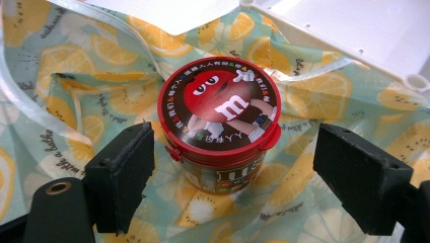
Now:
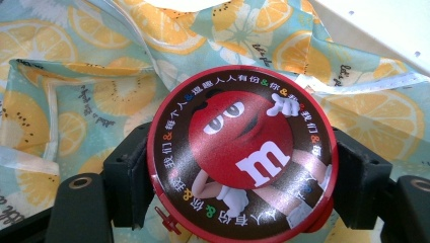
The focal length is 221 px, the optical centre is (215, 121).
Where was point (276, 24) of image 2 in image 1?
[244, 34]
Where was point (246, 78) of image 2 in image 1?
[220, 63]
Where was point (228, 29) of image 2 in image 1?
[210, 42]
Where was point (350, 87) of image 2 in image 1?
[305, 74]
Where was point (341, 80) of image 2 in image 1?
[299, 71]
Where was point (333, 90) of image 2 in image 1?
[293, 78]
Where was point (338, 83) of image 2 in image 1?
[297, 74]
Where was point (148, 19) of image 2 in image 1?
[152, 35]
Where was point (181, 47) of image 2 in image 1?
[175, 51]
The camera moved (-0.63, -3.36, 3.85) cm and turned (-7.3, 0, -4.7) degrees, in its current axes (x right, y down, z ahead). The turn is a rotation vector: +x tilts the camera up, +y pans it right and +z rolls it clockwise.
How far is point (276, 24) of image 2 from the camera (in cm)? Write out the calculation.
Match in image 1: (244, 34)
Lens distortion: small
Corrected for the turn = (244, 34) rotated by (7.3, 0, 4.7) degrees = (254, 3)
Disparity in x = 254 − 276 = -22 px
Pixels from centre = 254 − 215 = 39 px
Depth = (focal length × move right − pixels from centre × move ahead) ÷ disparity = (221 × (-0.63) − 39 × 3.85) ÷ (-22) = (-139.23 − 150.15) ÷ (-22) = -289.38 ÷ (-22) = 13.2 cm
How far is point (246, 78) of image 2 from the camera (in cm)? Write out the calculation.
Match in image 1: (220, 63)
Lens distortion: small
Corrected for the turn = (220, 63) rotated by (7.3, 0, 4.7) degrees = (226, 32)
Disparity in y = 32 − 78 = -46 px
Pixels from centre = 32 − 121 = -89 px
Depth = (focal length × move down − pixels from centre × move ahead) ÷ disparity = (221 × (-3.36) − (-89) × 3.85) ÷ (-46) = (-742.56 − (-342.65)) ÷ (-46) = -399.91 ÷ (-46) = 8.7 cm
